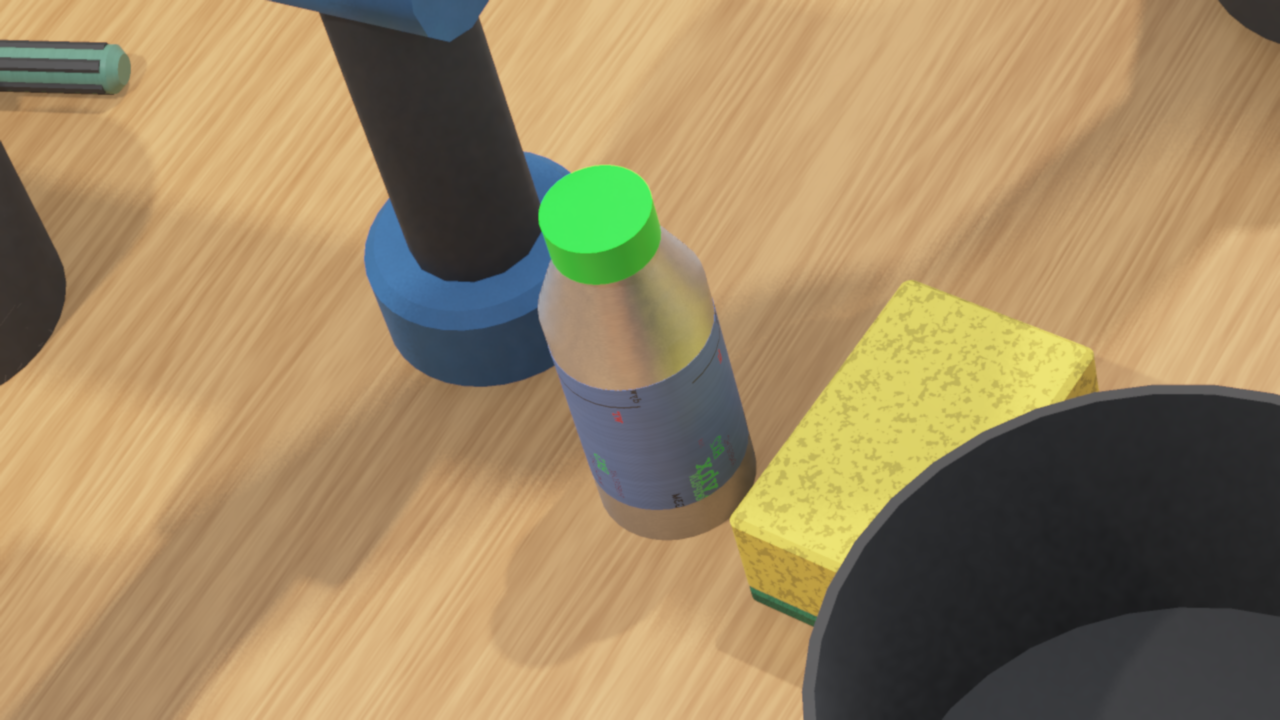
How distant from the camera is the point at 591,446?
3.026 feet

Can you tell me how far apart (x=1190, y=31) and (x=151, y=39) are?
342 millimetres

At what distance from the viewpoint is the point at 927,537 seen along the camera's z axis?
83.6 cm

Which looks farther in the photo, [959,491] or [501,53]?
[501,53]

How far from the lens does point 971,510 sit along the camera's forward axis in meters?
0.84

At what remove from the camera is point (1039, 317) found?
0.97m

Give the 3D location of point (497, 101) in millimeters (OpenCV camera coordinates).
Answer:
(-40, -72, 935)

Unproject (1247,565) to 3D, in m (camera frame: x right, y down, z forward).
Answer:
(0.158, 0.054, 0.873)

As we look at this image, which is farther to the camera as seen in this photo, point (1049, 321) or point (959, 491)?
point (1049, 321)

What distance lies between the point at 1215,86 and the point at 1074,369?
14.6 centimetres

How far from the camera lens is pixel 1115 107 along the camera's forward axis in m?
1.01

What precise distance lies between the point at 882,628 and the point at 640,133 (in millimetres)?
255

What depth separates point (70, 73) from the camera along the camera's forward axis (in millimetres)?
1090

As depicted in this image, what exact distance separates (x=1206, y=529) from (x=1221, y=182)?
0.16m

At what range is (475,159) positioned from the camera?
936 mm

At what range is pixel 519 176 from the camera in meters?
0.96
